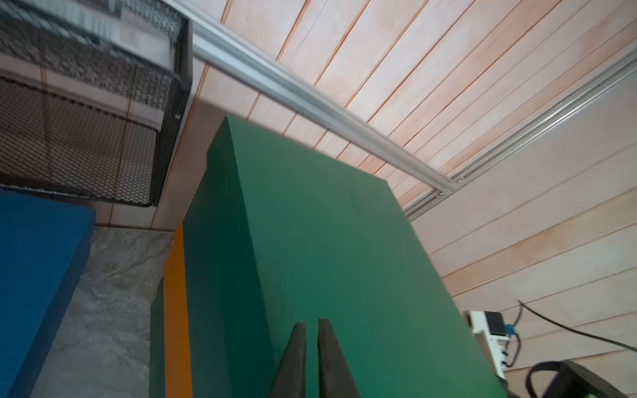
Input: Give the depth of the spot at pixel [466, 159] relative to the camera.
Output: It's about 629 millimeters away.
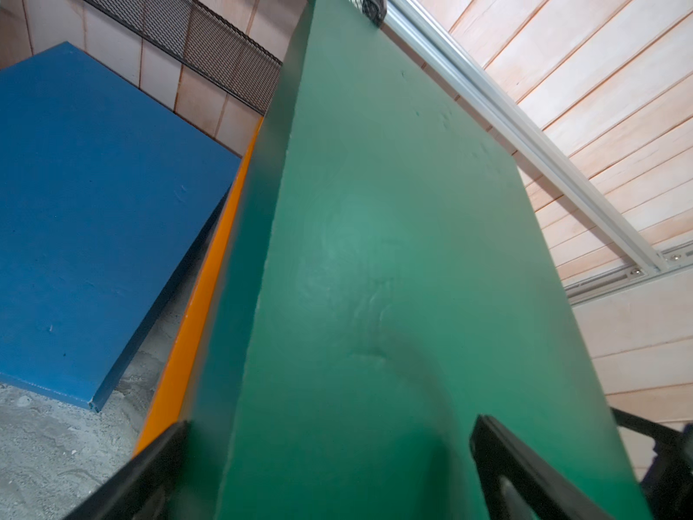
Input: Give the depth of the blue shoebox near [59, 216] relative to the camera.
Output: It's about 270 millimeters away.
